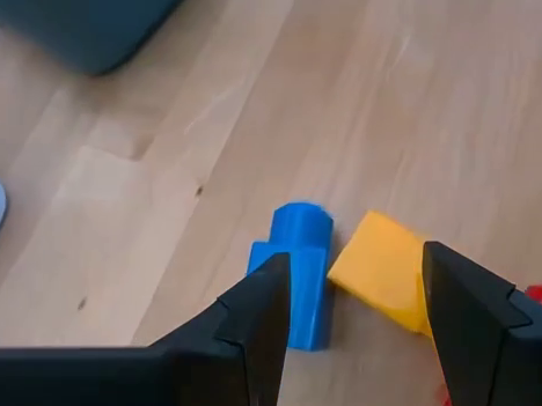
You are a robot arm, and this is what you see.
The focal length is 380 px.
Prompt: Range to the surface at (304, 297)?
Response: 14.0 centimetres

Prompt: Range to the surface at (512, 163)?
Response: 15.9 centimetres

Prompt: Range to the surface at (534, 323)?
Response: 5.8 centimetres

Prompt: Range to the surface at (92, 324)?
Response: 19.5 centimetres

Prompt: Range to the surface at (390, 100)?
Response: 18.8 centimetres

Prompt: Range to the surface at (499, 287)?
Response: 7.1 centimetres

